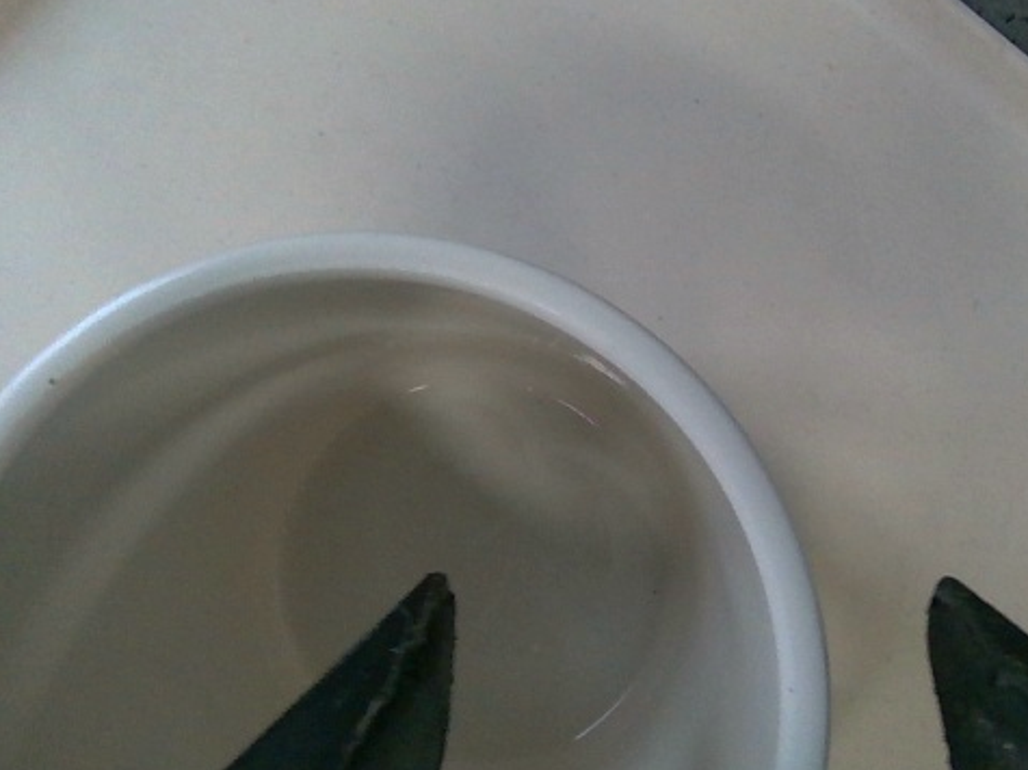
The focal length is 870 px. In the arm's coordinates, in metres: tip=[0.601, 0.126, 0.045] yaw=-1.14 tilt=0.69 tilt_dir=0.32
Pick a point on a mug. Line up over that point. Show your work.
Mug: pixel (578, 442)
Spot straight below the gripper: (689, 601)
Gap right in the image ≈ -0.010 m
Gap up in the image ≈ 0.027 m
Image right, in the arm's axes = (cos(yaw), sin(yaw)) = (cos(-1.14), sin(-1.14)) = (0.418, -0.909)
Image up, in the arm's axes = (-sin(yaw), cos(yaw)) = (0.909, 0.418)
Move = gap right · image right + gap up · image up = -0.010 · (0.418, -0.909) + 0.027 · (0.909, 0.418) = (0.020, 0.020) m
New position = tip + move = (0.601, 0.126) + (0.020, 0.020) = (0.621, 0.146) m
Distance to move = √(0.020² + 0.020²) = 0.028 m
Already lined up (within 0.02 m)? 0.028 ≥ 0.02, so no
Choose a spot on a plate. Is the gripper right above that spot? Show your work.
Plate: pixel (968, 312)
Spot straight below the gripper: (689, 601)
Gap right in the image ≈ 0.069 m
Gap up in the image ≈ 0.055 m
Image right, in the arm's axes = (cos(yaw), sin(yaw)) = (cos(-1.14), sin(-1.14)) = (0.418, -0.909)
Image up, in the arm's axes = (-sin(yaw), cos(yaw)) = (0.909, 0.418)
Move = gap right · image right + gap up · image up = 0.069 · (0.418, -0.909) + 0.055 · (0.909, 0.418) = (0.079, -0.040) m
New position = tip + move = (0.601, 0.126) + (0.079, -0.040) = (0.680, 0.086) m
Distance to move = √(0.079² + (-0.040)²) = 0.089 m
Lined up (within 0.02 m)? 0.089 ≥ 0.02, so no
